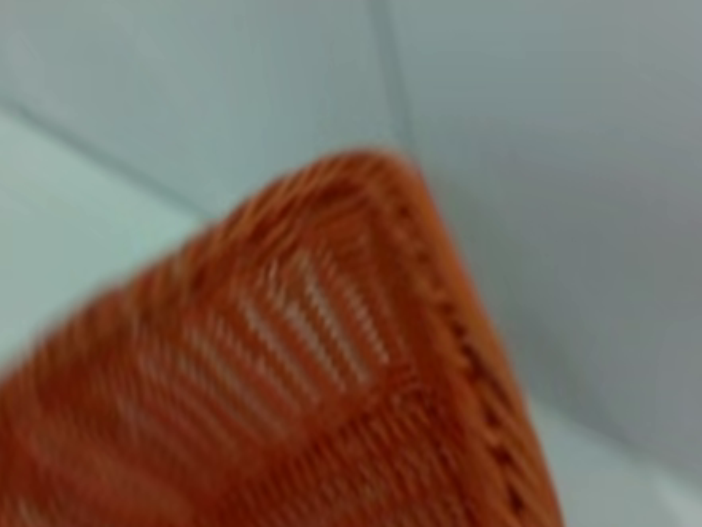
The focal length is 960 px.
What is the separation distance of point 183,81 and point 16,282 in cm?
16.7

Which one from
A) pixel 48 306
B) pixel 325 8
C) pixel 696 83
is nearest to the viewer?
pixel 696 83

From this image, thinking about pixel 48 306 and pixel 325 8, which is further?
pixel 48 306

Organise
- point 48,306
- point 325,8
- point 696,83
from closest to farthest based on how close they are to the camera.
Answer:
1. point 696,83
2. point 325,8
3. point 48,306

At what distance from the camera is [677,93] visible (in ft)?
0.884

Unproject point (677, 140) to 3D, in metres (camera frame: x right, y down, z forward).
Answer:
(0.092, -0.035, 0.278)

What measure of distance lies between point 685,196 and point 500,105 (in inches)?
2.66

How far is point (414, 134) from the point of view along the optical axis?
361 millimetres

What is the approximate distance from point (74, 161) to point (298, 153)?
25.1 centimetres

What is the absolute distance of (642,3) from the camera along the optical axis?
0.262m

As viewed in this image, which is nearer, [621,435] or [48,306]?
[621,435]

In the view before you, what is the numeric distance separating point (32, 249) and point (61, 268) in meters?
0.031

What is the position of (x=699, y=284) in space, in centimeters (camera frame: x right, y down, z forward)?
(10.8, 0.7, 30.3)

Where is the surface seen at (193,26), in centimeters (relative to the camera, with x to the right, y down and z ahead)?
(-7.0, -10.6, 43.5)

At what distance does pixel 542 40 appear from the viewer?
11.55 inches

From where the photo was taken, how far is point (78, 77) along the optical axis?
558 millimetres

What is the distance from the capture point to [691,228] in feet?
0.959

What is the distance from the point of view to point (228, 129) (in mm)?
463

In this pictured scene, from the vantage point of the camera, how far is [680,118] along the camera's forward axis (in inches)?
10.76

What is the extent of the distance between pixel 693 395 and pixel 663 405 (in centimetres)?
1.7

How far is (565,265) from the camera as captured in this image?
34.3 centimetres

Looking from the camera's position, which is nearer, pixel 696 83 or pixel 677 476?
pixel 696 83

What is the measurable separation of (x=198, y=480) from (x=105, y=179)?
0.836 ft
